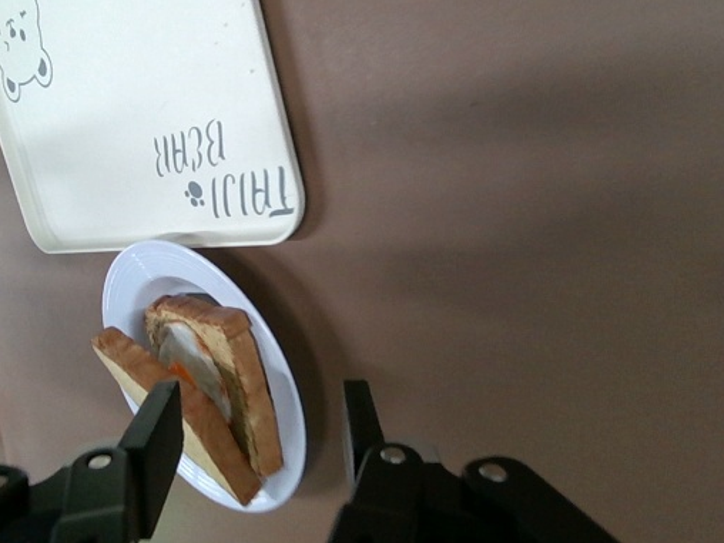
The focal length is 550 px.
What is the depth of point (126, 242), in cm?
48.0
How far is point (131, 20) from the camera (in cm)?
39.8
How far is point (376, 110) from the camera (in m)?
0.29
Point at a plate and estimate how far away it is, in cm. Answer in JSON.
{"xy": [148, 270], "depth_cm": 41.8}
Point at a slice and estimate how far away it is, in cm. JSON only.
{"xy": [223, 327], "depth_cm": 34.4}
